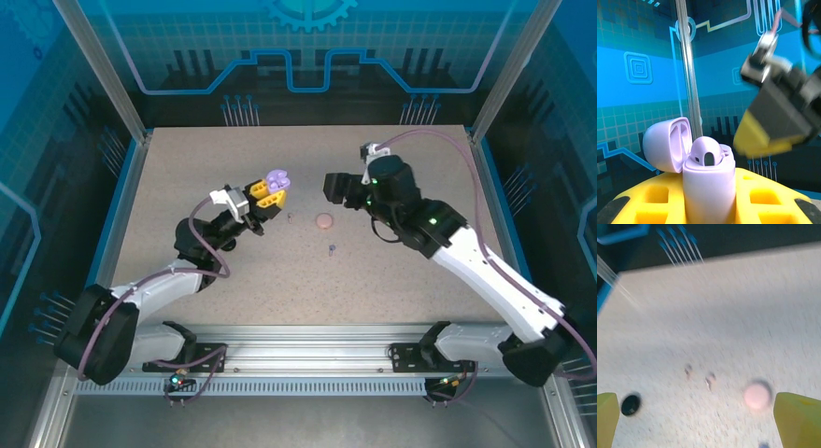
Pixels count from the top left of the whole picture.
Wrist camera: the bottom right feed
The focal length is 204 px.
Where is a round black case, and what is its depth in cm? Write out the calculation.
Location: (630, 405)
Edges: (630, 394), (630, 415)
Size in the image = 415 - 394 = 21 px
Real size ≈ 4.6 cm
Depth = focal length * real size / size in the image = 204 * 4.6 / 21 = 44.7 cm
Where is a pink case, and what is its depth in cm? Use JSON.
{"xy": [757, 394], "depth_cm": 36.9}
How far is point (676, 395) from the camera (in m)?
0.45
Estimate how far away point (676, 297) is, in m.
0.63
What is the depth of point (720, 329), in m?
0.50
